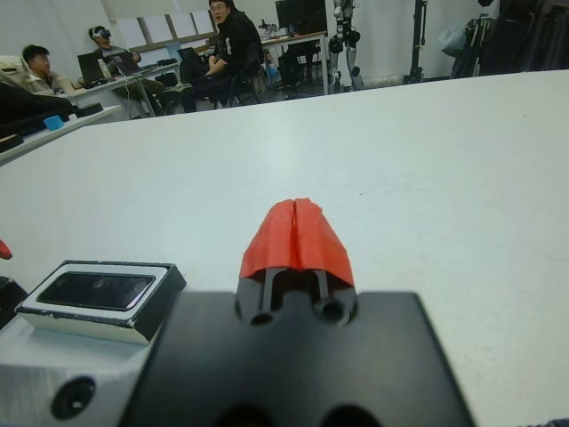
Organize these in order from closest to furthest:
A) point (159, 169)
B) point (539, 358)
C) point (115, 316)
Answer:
point (539, 358) → point (115, 316) → point (159, 169)

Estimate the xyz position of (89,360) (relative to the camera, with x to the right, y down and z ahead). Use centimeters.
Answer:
(-12.1, 7.7, 15.5)

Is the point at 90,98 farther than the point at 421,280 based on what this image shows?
Yes

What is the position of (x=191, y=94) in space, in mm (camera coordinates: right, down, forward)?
(-784, -1046, 2045)

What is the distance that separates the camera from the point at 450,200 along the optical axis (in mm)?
217

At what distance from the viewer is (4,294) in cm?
19.1

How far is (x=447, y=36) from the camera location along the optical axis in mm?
2056

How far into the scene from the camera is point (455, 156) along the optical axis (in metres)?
0.28

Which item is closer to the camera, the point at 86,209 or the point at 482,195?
the point at 482,195

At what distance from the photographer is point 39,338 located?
17.5 centimetres

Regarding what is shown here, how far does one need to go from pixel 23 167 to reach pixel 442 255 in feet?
2.62

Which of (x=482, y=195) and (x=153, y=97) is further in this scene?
(x=153, y=97)

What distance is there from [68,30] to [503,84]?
3395mm

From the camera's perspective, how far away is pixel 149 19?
2.81 metres

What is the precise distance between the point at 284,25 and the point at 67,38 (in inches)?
77.51

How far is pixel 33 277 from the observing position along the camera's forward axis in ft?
0.77

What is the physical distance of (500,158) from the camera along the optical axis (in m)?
0.26

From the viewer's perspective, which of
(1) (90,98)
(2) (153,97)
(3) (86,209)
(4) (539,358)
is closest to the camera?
(4) (539,358)

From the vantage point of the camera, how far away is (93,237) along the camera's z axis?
27.1 cm

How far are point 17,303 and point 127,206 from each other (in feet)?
0.47

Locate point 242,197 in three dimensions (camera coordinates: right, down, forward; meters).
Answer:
(-0.055, -0.036, 0.285)

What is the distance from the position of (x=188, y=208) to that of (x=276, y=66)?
10.130 ft

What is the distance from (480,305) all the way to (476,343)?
24mm
